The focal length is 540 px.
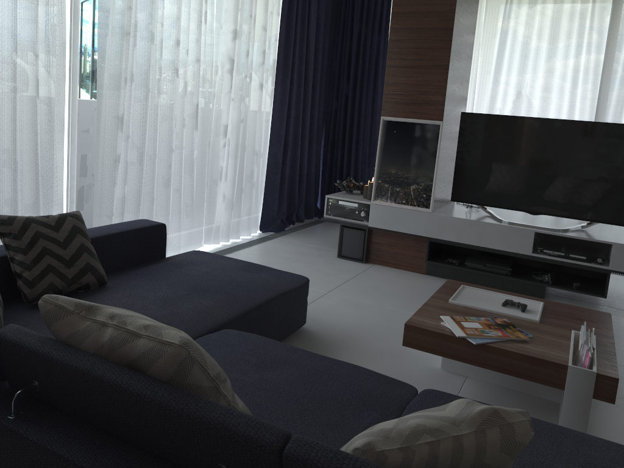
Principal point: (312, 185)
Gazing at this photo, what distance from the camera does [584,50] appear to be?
195 inches

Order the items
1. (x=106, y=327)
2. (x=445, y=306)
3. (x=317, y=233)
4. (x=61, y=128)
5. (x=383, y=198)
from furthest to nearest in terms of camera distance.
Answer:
(x=317, y=233) → (x=383, y=198) → (x=61, y=128) → (x=445, y=306) → (x=106, y=327)

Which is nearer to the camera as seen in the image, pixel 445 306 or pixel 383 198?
pixel 445 306

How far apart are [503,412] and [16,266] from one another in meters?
1.94

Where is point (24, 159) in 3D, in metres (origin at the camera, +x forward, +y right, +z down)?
(2.98, -1.59, -0.14)

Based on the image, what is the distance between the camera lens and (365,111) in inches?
231

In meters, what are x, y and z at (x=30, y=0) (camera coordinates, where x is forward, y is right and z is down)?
(2.84, -1.49, -0.98)

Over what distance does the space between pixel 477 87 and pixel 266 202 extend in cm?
239

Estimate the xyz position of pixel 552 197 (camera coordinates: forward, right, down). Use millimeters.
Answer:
(3915, 1749, 86)

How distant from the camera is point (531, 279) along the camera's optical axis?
3890mm

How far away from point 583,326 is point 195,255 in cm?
206

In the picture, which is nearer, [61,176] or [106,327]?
[106,327]

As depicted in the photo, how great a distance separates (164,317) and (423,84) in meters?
2.77

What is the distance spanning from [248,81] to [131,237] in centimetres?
220

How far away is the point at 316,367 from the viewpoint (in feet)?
6.18

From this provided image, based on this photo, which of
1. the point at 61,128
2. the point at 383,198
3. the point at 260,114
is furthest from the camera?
the point at 260,114

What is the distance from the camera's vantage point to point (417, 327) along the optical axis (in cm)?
226

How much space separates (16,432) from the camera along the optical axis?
120cm

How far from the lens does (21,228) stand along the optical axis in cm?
224

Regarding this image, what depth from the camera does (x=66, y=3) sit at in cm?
318

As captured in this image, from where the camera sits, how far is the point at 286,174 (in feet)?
17.8

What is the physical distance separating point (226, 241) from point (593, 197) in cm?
289

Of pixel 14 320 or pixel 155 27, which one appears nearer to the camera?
pixel 14 320
